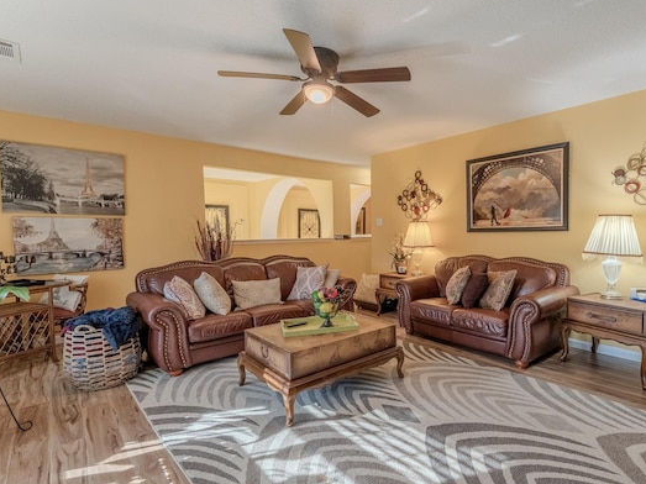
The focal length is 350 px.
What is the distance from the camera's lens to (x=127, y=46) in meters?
2.50

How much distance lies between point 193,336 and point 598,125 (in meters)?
4.40

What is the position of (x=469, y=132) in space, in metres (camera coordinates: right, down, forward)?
(1.93, -1.43, 4.44)

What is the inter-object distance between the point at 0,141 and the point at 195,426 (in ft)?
12.1

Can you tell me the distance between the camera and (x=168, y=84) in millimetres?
3121

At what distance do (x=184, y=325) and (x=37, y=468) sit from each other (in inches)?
50.7

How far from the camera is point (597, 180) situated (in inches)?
133

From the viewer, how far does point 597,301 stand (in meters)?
2.80

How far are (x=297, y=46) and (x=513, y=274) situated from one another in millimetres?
2892

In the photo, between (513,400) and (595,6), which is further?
(513,400)

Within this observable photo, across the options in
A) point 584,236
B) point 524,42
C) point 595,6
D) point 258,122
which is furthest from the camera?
point 258,122

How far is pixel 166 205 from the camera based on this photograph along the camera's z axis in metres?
4.84

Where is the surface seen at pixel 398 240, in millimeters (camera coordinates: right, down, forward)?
(1219, -28, 5487)

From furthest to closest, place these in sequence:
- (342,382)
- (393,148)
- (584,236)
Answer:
(393,148)
(584,236)
(342,382)

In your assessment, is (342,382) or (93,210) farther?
(93,210)

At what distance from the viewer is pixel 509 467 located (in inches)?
68.6

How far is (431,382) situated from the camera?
2.75m

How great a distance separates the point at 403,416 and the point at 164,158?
4309 mm

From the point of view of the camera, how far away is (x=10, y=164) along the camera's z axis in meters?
3.88

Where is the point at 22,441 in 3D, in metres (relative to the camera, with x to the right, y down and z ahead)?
(-1.78, 1.19, 2.18)

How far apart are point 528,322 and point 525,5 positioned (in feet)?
7.72

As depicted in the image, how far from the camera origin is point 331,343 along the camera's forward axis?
8.07 ft

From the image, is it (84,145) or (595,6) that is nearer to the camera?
(595,6)
